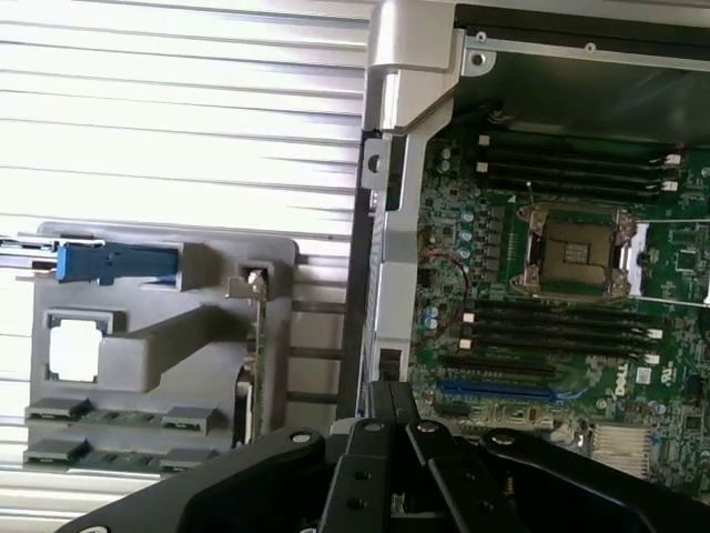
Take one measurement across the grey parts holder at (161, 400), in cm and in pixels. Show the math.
Real size ≈ 21.1 cm
Edge pixels: (32, 341), (287, 360)
Size in the image = √((287 − 32)² + (360 − 341)²) = 256 px
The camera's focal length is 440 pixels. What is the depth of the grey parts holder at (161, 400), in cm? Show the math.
Distance = focal length × real size / size in the image = 440 × 21.1 / 256 = 36.3 cm
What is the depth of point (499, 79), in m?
0.24
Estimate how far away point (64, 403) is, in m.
0.35
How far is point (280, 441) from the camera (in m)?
0.10
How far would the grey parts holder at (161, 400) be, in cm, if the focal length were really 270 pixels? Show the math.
Distance = focal length × real size / size in the image = 270 × 21.1 / 256 = 22.3 cm
